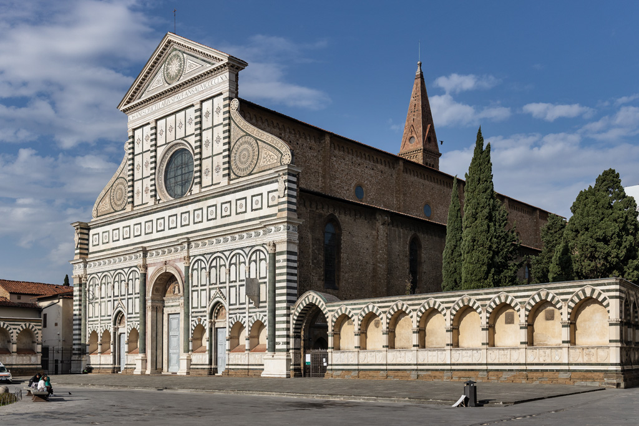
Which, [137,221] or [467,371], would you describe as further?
[137,221]

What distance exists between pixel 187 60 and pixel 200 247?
997 cm

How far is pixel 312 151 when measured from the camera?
118ft

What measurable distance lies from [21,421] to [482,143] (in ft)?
80.5

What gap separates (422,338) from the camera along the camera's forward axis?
26.8m

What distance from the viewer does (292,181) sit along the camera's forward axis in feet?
98.9

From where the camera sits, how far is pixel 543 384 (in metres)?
22.8

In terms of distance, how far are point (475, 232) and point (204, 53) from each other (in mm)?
16055

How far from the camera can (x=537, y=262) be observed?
4188 centimetres

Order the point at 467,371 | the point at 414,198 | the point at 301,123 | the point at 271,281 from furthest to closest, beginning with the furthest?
the point at 414,198
the point at 301,123
the point at 271,281
the point at 467,371

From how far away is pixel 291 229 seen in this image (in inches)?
1179

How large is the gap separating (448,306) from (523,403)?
9.00 meters

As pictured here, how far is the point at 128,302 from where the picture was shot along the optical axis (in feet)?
125

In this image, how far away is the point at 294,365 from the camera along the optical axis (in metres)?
29.4

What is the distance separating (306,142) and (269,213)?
6.59 m

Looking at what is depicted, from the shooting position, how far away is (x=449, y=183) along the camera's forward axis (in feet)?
153

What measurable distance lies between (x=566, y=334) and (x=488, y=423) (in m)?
11.3

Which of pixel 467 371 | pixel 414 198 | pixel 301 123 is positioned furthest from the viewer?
pixel 414 198

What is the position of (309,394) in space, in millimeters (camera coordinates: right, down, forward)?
(-311, 5477, 20828)

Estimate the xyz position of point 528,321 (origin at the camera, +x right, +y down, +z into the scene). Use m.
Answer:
(7.27, 3.78, 24.05)

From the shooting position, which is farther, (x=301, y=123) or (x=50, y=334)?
(x=50, y=334)

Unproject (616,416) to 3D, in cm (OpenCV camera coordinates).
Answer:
(572, 393, 1329)

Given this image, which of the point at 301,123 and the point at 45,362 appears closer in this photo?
the point at 301,123
